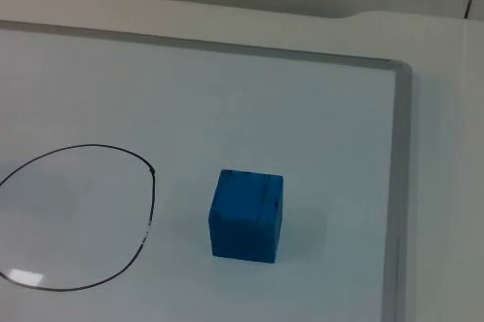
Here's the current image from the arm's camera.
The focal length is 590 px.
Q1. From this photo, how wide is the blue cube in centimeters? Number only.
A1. 5.3

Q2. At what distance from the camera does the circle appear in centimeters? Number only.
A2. 49.9

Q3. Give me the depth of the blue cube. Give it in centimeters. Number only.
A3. 43.4

